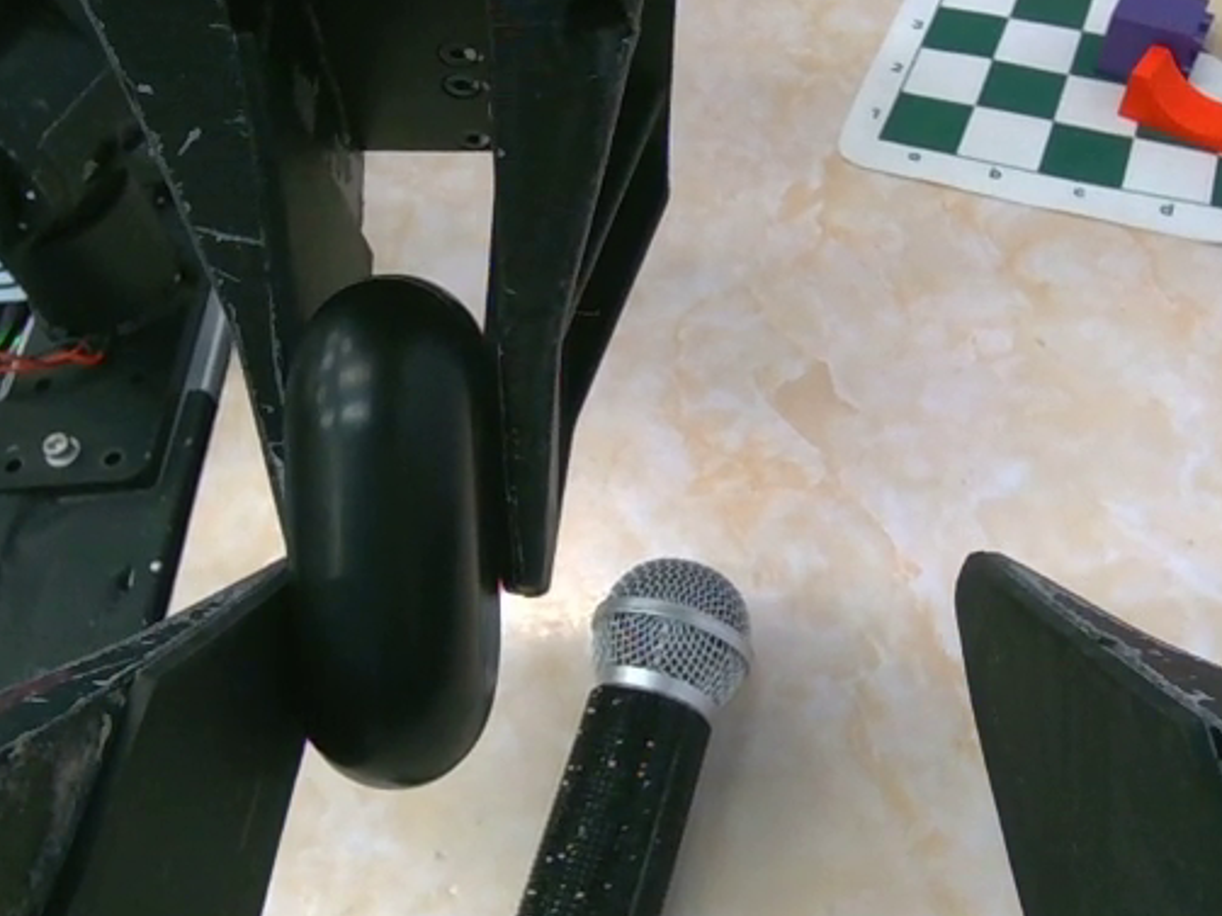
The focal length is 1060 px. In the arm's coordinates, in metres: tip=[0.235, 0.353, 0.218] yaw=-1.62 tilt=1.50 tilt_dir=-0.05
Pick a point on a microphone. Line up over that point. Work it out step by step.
Microphone: pixel (674, 615)
Going straight down, the gripper lands at: (673, 888)
Offset right in the picture ≈ 0.002 m
Offset up in the picture ≈ 0.070 m
Picture right, in the arm's axes = (cos(yaw), sin(yaw)) = (cos(-1.62), sin(-1.62)) = (-0.049, -0.999)
Picture up, in the arm's axes = (-sin(yaw), cos(yaw)) = (0.999, -0.049)
Move = offset right × picture right + offset up × picture up = 0.002 × (-0.049, -0.999) + 0.070 × (0.999, -0.049) = (0.070, -0.005) m
New position = tip + move = (0.235, 0.353) + (0.070, -0.005) = (0.305, 0.348) m
Length of the move = √(0.070² + (-0.005)²) = 0.070 m
Lined up to begin with (within 0.02 m)? 0.070 ≥ 0.02, so no
